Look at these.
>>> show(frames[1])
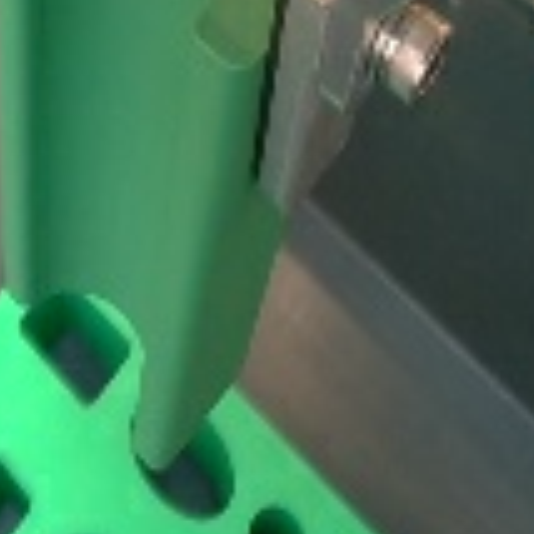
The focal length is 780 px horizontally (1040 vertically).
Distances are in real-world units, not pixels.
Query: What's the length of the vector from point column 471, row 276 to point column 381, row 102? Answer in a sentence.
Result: The actual distance between point column 471, row 276 and point column 381, row 102 is close to 8.9 cm.
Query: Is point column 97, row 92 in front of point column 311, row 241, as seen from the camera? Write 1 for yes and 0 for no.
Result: 1
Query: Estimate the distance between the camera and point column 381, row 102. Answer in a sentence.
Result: Seen from the camera, point column 381, row 102 lies at a depth of 43.7 cm.
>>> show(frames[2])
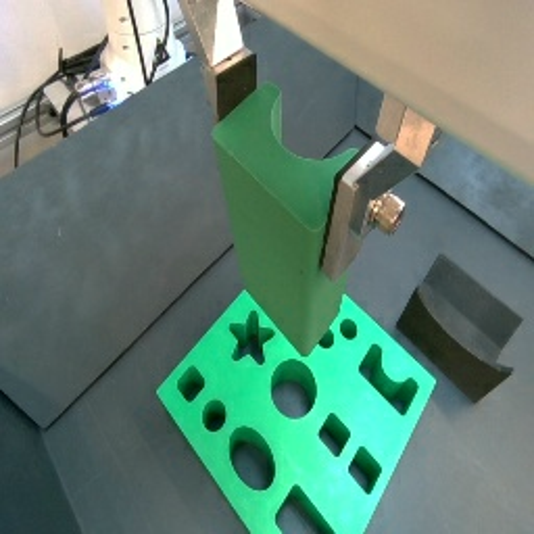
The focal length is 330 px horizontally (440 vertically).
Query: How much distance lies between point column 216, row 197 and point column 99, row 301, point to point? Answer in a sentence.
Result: distance from point column 216, row 197 to point column 99, row 301 is roughly 19.9 cm
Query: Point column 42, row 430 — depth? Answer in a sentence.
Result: The depth of point column 42, row 430 is 39.8 cm.
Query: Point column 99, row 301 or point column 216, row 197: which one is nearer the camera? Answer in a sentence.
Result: In the depth comparison of point column 99, row 301 and point column 216, row 197, the closer one is point column 99, row 301.
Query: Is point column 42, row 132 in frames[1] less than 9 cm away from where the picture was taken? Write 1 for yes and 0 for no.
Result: 0
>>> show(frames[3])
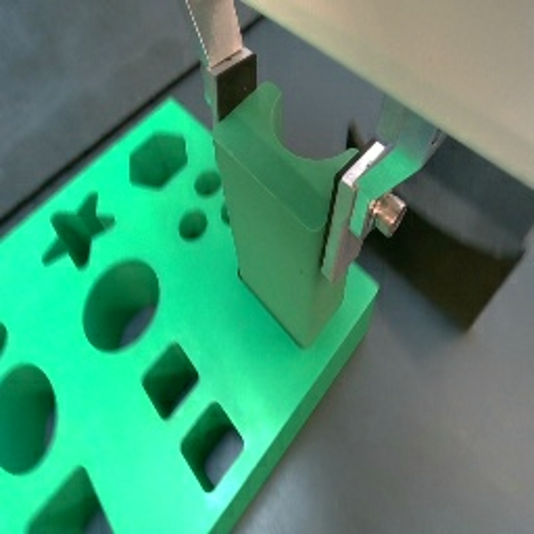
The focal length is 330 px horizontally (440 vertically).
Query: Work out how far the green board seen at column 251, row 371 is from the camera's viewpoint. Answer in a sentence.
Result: The green board seen at column 251, row 371 is at a depth of 19.1 cm.
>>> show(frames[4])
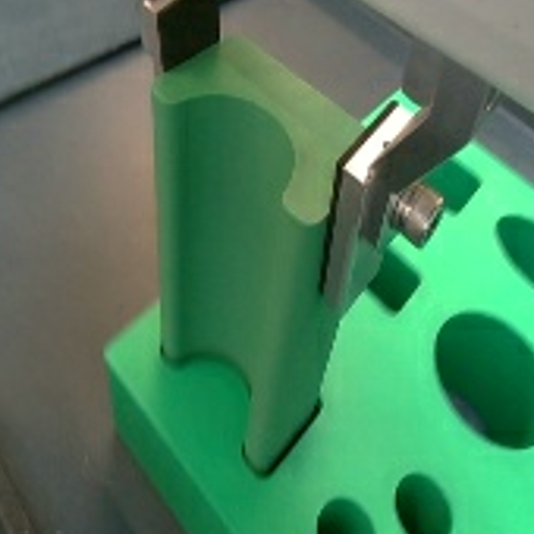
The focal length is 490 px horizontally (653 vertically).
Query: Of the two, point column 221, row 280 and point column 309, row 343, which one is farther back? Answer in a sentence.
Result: Ranking point column 221, row 280 and point column 309, row 343 by depth, the farther comes out as point column 221, row 280.
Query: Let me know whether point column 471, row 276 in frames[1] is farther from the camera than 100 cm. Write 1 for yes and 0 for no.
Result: 0
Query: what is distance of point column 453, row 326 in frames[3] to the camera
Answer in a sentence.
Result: Point column 453, row 326 in frames[3] appears at a camera distance of 23.9 cm.
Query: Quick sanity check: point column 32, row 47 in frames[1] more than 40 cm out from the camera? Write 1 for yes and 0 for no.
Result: 0
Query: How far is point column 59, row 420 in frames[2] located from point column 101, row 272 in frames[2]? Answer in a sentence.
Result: Going straight from point column 59, row 420 in frames[2] to point column 101, row 272 in frames[2] covers 15.1 cm.
